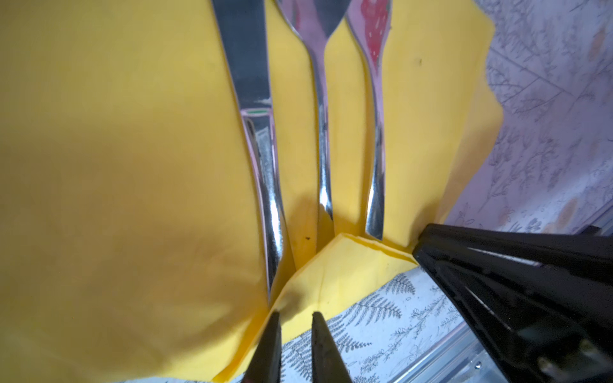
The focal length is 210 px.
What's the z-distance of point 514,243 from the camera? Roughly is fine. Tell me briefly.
Estimated at 11cm.

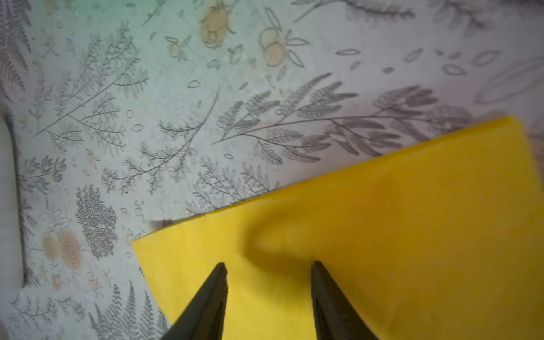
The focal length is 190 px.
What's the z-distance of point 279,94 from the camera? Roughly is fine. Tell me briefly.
Estimated at 9cm.

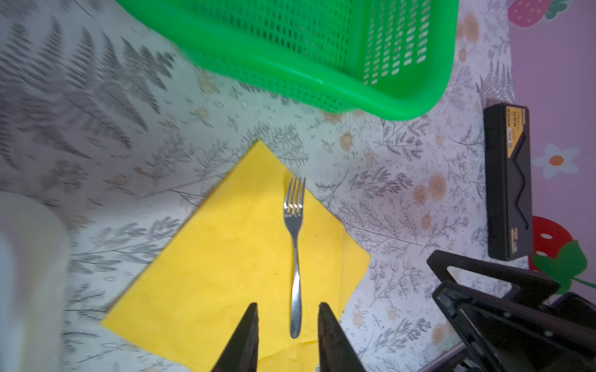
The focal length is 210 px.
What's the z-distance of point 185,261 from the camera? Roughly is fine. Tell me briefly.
Estimated at 19cm.

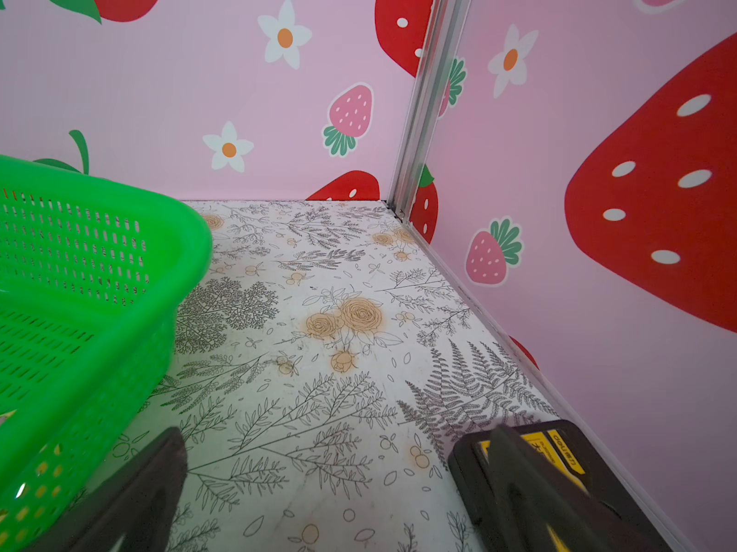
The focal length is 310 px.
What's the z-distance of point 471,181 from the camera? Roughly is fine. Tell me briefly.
Estimated at 41cm.

